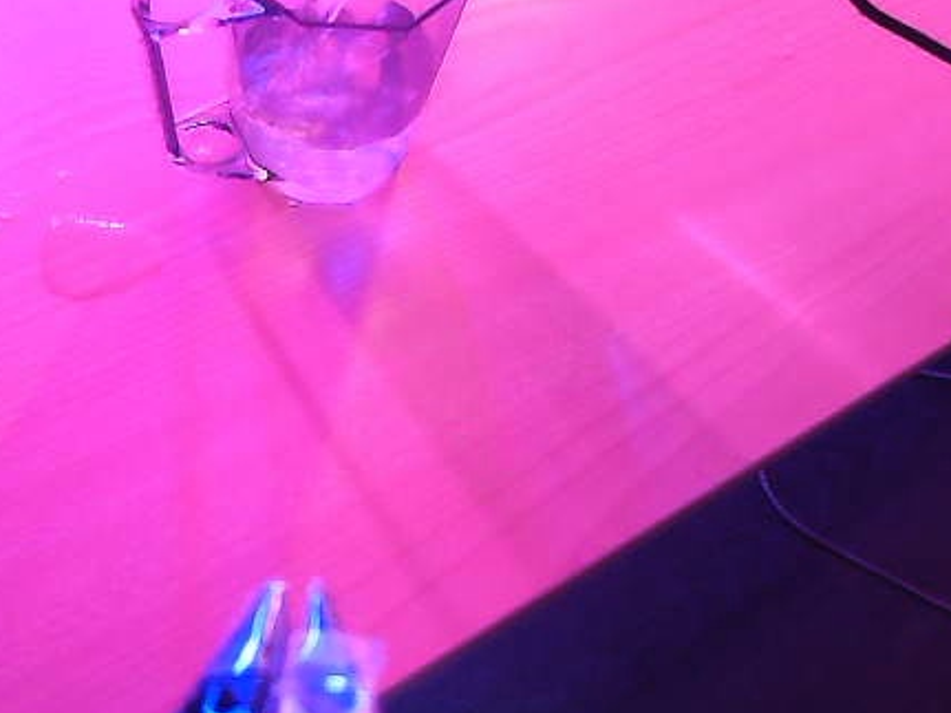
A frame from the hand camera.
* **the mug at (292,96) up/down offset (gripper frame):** 4.0 centimeters down
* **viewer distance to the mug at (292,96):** 32.1 centimeters
